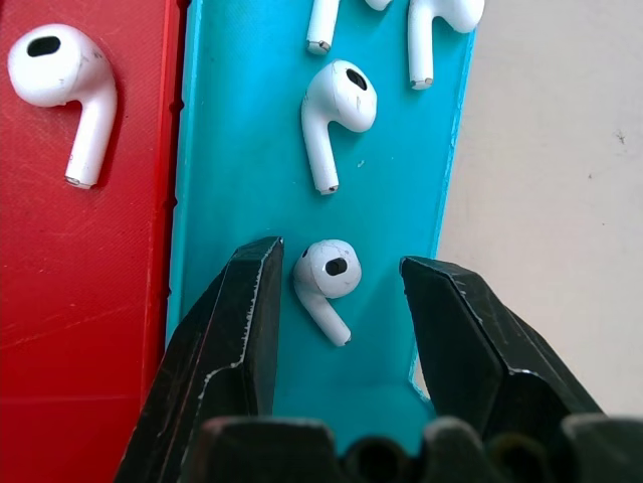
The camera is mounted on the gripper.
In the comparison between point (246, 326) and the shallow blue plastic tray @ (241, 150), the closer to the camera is point (246, 326).
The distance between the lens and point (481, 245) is 5.0 in.
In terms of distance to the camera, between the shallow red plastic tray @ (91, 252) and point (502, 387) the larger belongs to the shallow red plastic tray @ (91, 252).
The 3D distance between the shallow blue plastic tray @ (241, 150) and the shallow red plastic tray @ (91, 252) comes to 1.6 in.
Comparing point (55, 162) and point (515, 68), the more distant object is point (515, 68).
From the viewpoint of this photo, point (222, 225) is 3.6 in away.
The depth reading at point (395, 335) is 4.6 in.
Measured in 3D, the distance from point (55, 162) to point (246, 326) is 2.2 in.
